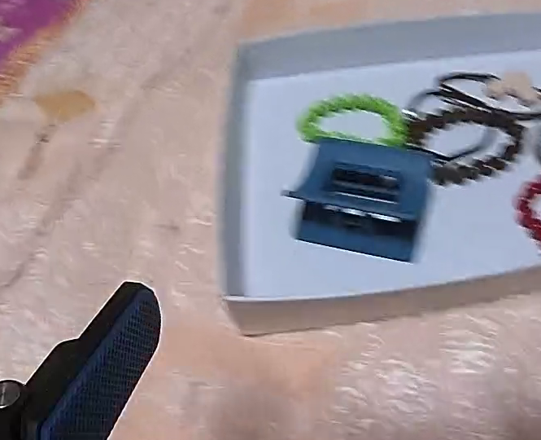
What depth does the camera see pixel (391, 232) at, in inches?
About 9.3 inches.
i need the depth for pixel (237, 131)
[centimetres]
Around 30.5 centimetres.
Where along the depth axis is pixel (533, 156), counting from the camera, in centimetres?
About 26.1 centimetres from the camera.
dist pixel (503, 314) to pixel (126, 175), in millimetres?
Approximately 229 millimetres.
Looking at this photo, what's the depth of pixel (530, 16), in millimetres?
Somewhere near 315 millimetres.
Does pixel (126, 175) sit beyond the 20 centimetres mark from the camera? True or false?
true
